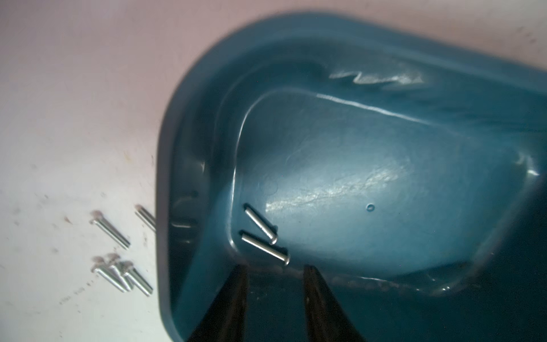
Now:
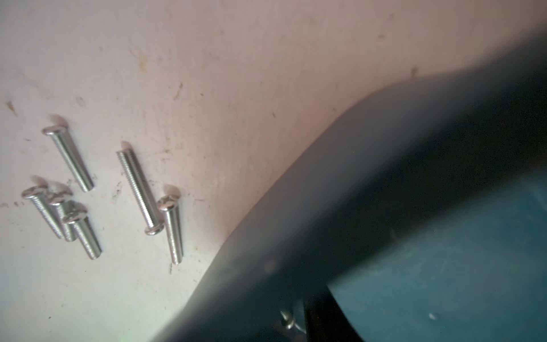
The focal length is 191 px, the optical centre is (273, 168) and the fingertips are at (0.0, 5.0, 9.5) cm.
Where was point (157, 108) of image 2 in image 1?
[145, 176]
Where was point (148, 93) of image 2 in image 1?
[137, 170]
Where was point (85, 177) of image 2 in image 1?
[123, 240]
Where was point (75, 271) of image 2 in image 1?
[140, 314]
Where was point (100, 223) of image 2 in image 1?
[143, 268]
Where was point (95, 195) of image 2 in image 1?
[133, 250]
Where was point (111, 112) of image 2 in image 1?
[122, 192]
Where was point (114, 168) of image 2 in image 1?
[137, 224]
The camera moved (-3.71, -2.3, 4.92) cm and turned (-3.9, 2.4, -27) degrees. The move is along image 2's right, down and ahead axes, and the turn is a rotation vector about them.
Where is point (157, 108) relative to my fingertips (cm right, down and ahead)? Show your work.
Same point in image 1: (145, 176)
Lens distortion: small
With the camera's turn undone = (145, 176) rotated by (3.9, -2.4, 27) degrees = (146, 100)
Parallax in x = 146 - 157 = -11 px
Pixels from centre = 146 - 273 = -127 px
Depth = (focal length · move right - pixels from centre · move ahead) / parallax = (191 · (-3.71) - (-127) · 4.92) / (-11) = (-708.61 - (-624.84)) / (-11) = -83.77 / (-11) = 7.6 cm
Right of the camera ≈ -4.7 cm
Down from the camera ≈ -2.2 cm
From the fingertips = (right, down, depth) - fingertips = (-4.7, -2.2, 7.6) - (0.0, 5.0, 9.5) = (-4.7, -7.2, -1.9) cm
Between the fingers? no
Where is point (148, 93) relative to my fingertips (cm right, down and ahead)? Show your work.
Same point in image 1: (137, 170)
Lens distortion: small
With the camera's turn undone = (137, 170) rotated by (3.9, -2.4, 27) degrees = (141, 91)
Parallax in x = 141 - 148 = -7 px, too small to triangulate
Depth by eye ≈ 8.0 cm
Right of the camera ≈ -5.2 cm
Down from the camera ≈ -2.9 cm
From the fingertips = (right, down, depth) - fingertips = (-5.2, -2.9, 8.0) - (0.0, 5.0, 9.5) = (-5.2, -7.9, -1.5) cm
Between the fingers? no
